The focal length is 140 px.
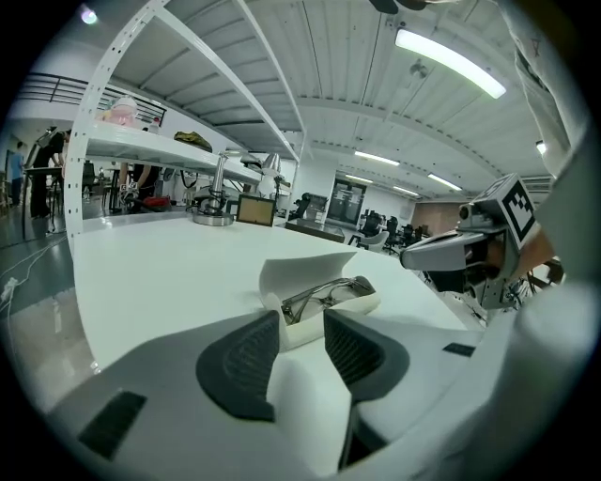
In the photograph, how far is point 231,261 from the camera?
0.779ft

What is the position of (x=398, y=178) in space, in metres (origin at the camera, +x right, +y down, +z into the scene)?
(3.298, -1.962, 3.885)

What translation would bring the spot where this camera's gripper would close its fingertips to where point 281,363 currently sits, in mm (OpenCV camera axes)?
(-21, 47, -20)

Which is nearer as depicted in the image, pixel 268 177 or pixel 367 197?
pixel 268 177

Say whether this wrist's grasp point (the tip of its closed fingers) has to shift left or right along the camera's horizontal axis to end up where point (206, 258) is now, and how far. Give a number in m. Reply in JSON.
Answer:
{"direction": "left", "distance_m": 0.170}

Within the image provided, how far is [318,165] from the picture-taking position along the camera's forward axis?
4045mm

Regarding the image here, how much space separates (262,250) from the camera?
1.057 ft

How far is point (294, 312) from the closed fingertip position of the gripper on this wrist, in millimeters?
40

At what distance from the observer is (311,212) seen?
4398 millimetres

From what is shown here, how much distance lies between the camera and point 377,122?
2.144 m

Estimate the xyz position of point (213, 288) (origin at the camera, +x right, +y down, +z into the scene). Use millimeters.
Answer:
(-107, 65, 158)

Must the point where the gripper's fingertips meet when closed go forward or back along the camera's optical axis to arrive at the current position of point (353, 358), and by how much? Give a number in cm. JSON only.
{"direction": "back", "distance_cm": 5.1}

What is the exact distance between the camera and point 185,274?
16.5 centimetres

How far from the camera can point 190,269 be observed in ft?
0.591

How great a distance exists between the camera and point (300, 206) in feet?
10.001

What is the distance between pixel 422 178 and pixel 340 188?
2721 millimetres

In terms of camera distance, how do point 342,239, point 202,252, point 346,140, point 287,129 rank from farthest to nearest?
point 346,140 > point 287,129 > point 342,239 > point 202,252

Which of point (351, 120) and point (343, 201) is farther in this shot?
point (343, 201)

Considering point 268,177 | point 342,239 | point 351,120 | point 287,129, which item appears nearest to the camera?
point 268,177

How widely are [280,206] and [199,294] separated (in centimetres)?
504.9

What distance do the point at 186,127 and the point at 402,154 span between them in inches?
235.88

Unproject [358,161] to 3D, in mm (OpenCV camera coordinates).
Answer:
(1843, -2355, 3854)

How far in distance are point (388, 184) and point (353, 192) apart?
123.8cm

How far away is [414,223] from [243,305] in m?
5.863

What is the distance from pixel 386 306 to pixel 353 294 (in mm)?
62

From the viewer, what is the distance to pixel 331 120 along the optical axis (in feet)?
8.388

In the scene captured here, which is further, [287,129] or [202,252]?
[287,129]
